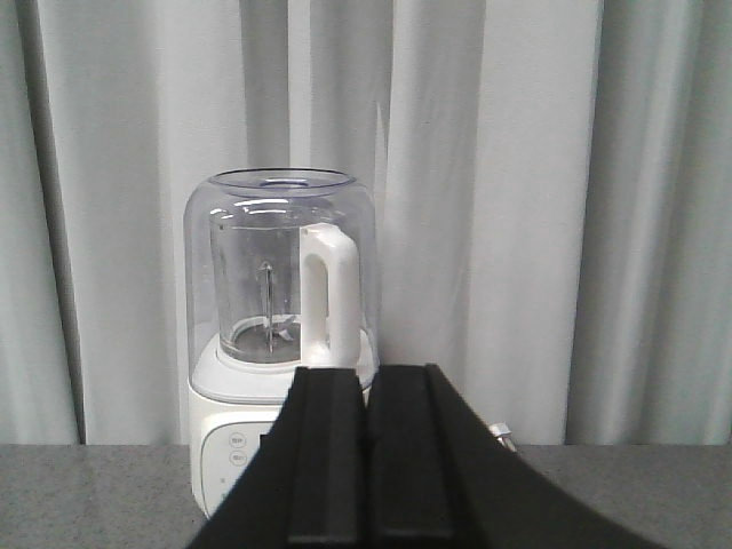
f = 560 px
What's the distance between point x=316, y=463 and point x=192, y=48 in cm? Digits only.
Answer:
62.0
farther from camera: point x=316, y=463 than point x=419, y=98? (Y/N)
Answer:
N.
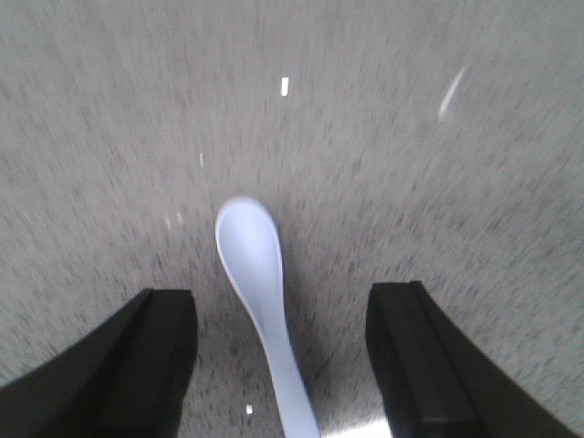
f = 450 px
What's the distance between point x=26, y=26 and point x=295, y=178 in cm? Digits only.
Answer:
23.9
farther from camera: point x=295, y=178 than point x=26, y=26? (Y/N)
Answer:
N.
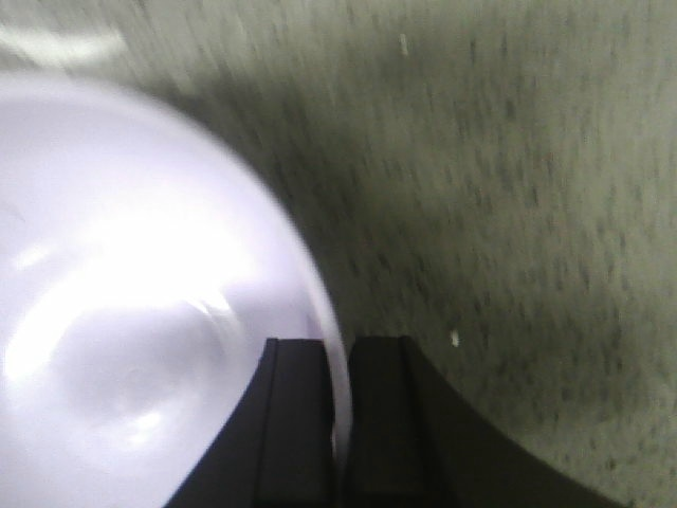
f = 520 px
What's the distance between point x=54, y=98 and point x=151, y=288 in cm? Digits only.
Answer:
6.0
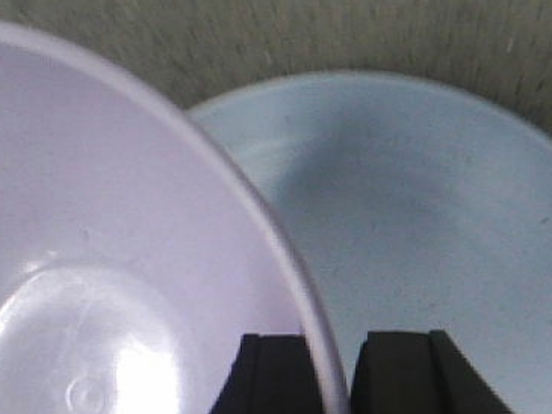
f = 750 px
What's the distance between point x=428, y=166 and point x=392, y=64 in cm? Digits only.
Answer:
6.1
